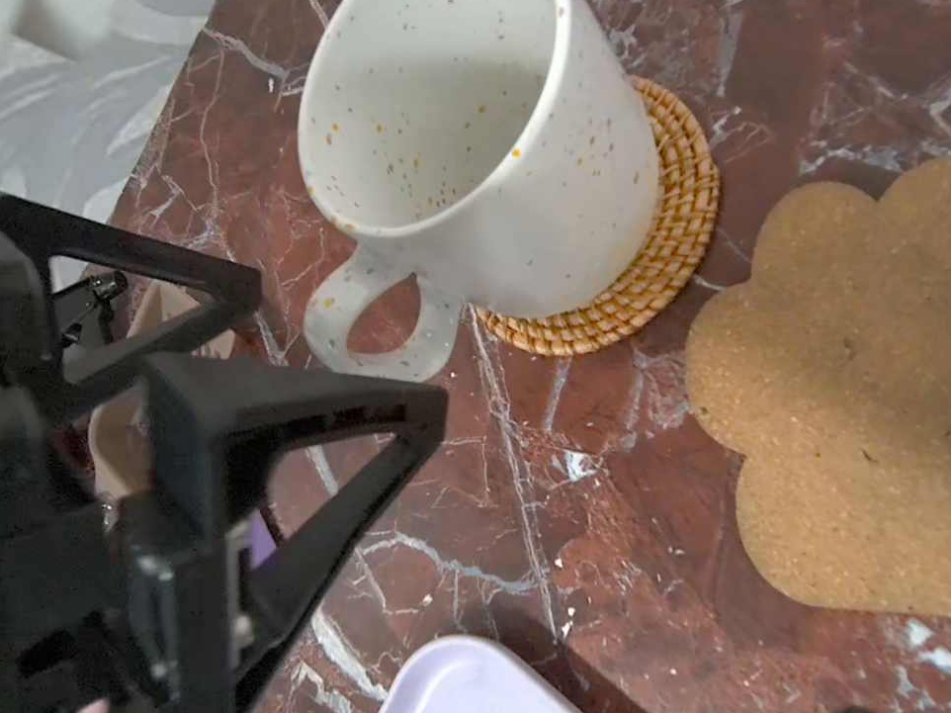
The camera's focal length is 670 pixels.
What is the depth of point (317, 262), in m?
0.337
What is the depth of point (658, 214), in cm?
23.8
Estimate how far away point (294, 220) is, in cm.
35.2
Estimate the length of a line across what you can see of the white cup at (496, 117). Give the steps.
Physical size ≈ 9.0 cm
Endpoints: (316, 202), (616, 62)
Size in the image = √((616 - 316)² + (202 - 62)²) = 331 px
